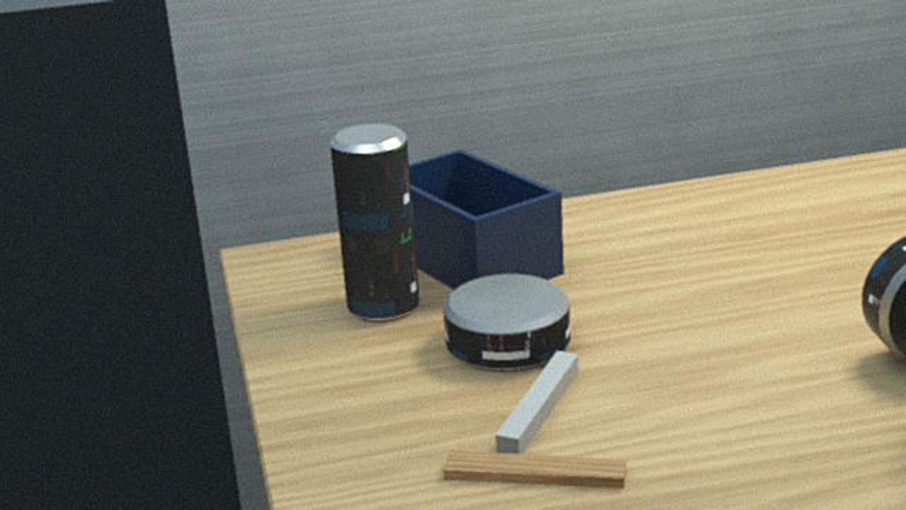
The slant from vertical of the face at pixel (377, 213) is 0 deg.
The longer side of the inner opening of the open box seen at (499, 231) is 4.8 inches.
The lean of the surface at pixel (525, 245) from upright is 0 deg.
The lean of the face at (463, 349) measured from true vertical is 0 deg.
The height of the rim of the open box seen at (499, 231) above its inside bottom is 2.4 inches.
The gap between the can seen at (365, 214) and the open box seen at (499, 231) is 1.2 inches.
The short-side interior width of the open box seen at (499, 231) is 2.7 inches.
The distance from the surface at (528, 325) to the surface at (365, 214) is 5.5 inches.
